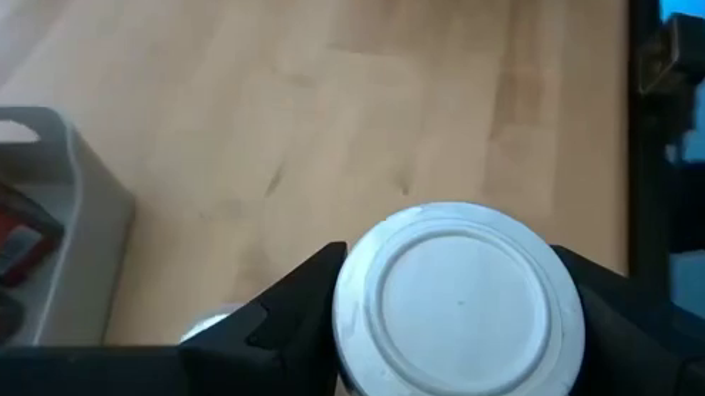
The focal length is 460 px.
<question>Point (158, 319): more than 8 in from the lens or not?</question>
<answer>yes</answer>
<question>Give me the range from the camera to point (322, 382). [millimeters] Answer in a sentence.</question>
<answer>The z-distance from the camera to point (322, 382) is 85 mm.</answer>
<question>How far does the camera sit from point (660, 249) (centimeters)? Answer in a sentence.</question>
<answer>The range from the camera to point (660, 249) is 27.3 cm.</answer>
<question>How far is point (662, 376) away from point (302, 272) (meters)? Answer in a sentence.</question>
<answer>Measured in 3D, the distance from point (662, 376) to point (302, 272) is 0.060 m.</answer>
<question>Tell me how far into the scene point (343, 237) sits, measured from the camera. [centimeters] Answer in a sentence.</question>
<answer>From where the picture was taken, point (343, 237) is about 30.2 cm away.</answer>
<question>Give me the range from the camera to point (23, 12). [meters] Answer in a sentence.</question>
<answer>Measured from the camera, point (23, 12) is 0.417 m away.</answer>
